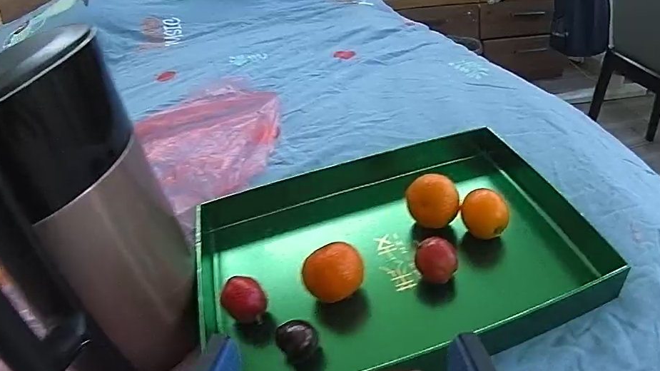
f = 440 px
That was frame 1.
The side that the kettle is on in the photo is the left.
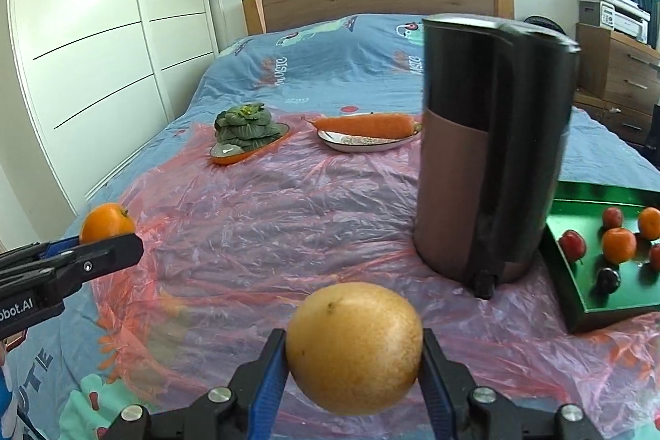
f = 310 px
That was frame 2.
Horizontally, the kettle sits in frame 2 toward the right.
